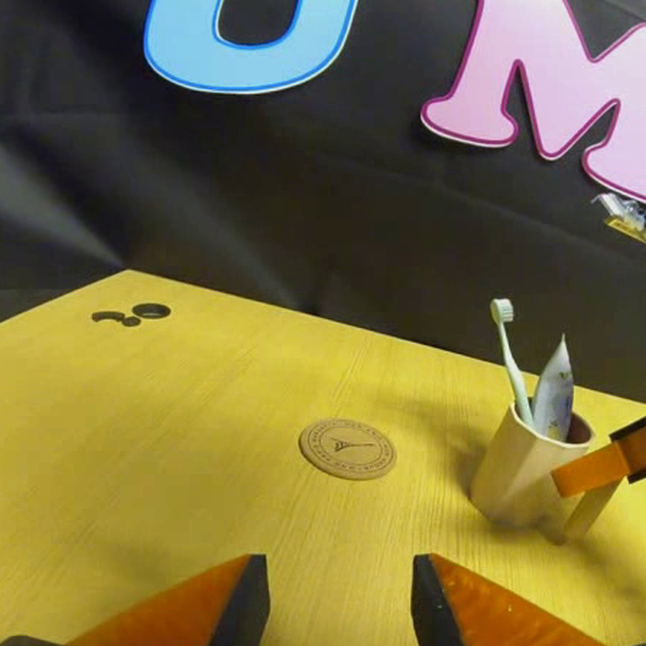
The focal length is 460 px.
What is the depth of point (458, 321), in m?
0.670
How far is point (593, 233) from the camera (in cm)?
53.4
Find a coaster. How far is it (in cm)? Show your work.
Position in the image: (347, 448)
Endpoints: (300, 440), (396, 459)
Span in the image = √((396 − 300)² + (459 − 440)²) = 98 px
Physical span ≈ 9.4 cm
Depth = focal length × physical span ÷ span in the image = 460 × 9.4 ÷ 98 = 44.1 cm
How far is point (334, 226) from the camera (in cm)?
61.7
